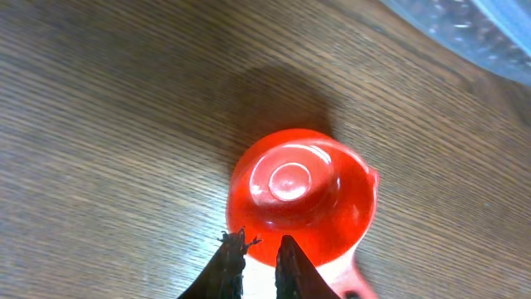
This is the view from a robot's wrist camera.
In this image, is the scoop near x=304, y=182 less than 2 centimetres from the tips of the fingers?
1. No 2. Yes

1

